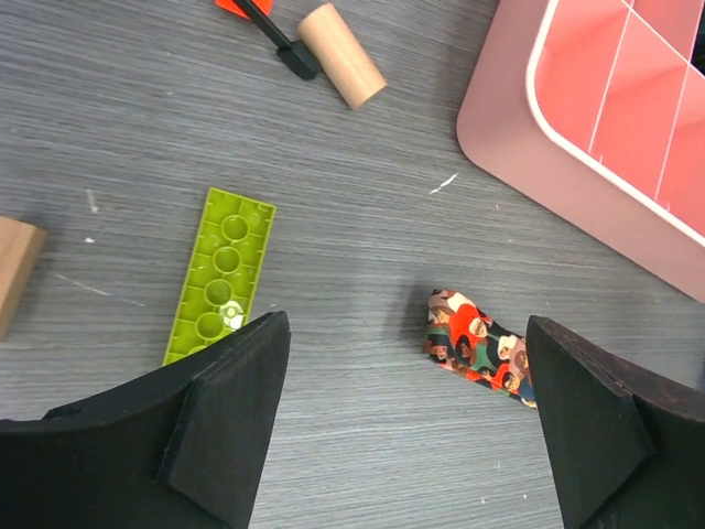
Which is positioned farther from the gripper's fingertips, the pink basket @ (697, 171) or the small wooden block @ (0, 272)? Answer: The pink basket
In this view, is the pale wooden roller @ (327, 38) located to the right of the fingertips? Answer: No
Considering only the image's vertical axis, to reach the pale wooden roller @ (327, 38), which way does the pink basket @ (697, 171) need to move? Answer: Up
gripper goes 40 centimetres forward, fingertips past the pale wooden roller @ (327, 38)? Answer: Yes
